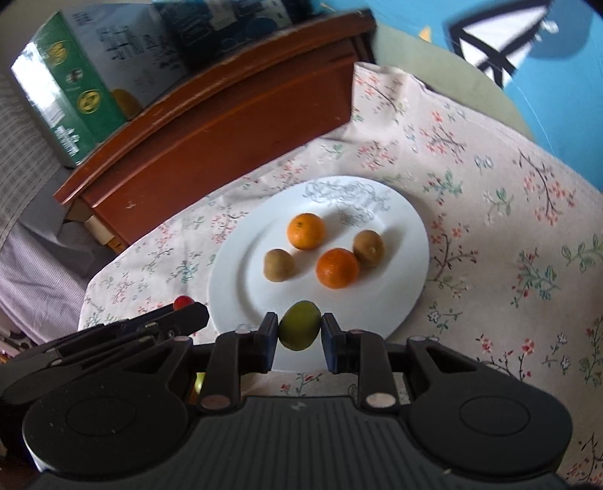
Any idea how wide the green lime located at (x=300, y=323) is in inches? 0.8
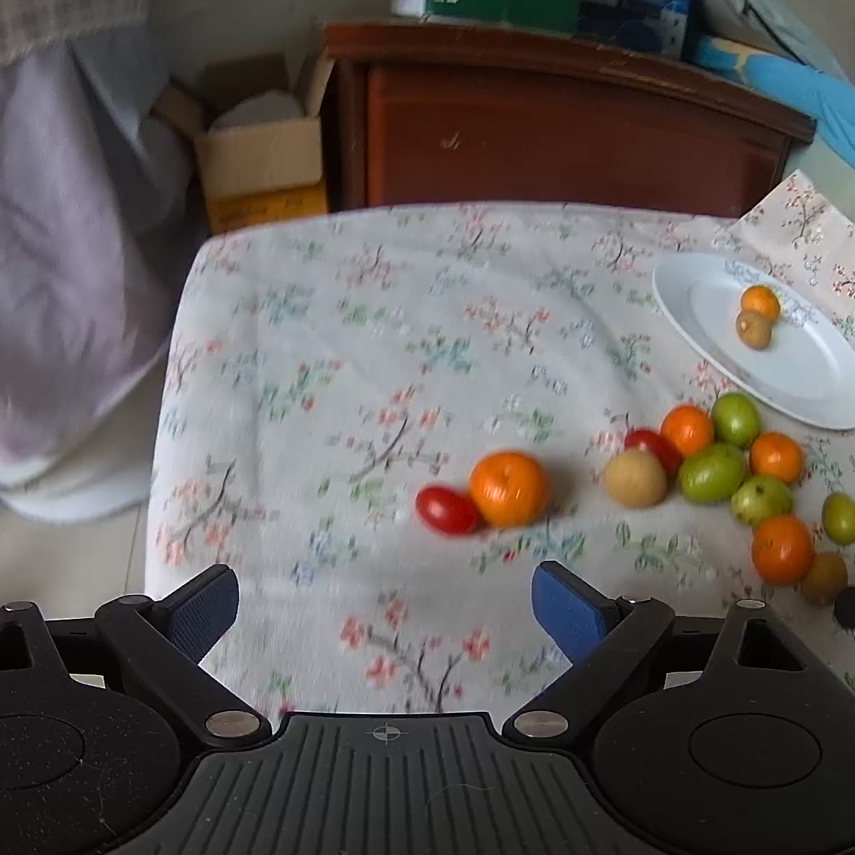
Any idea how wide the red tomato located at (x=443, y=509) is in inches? 0.7
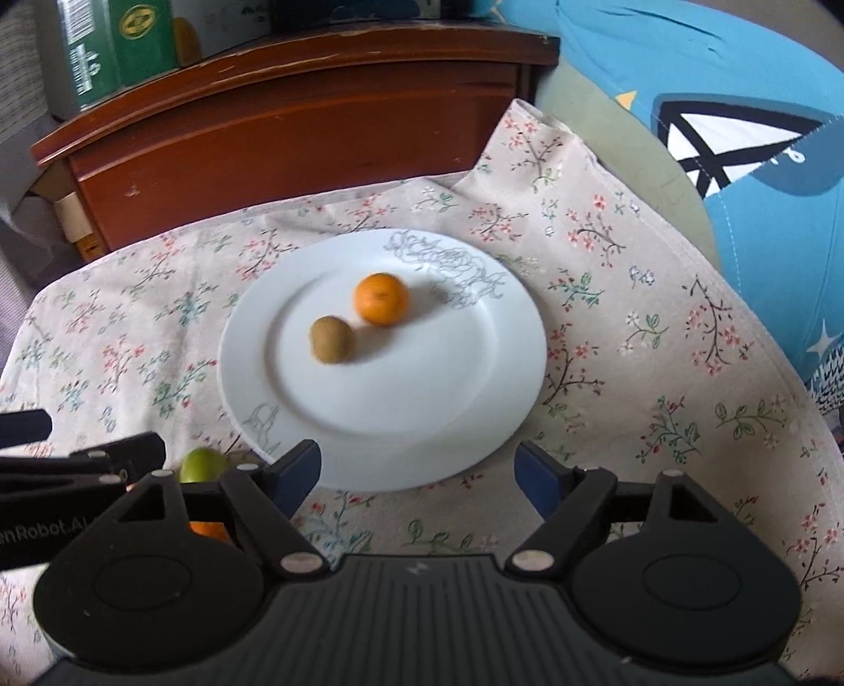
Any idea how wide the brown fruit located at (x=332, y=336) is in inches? 1.0
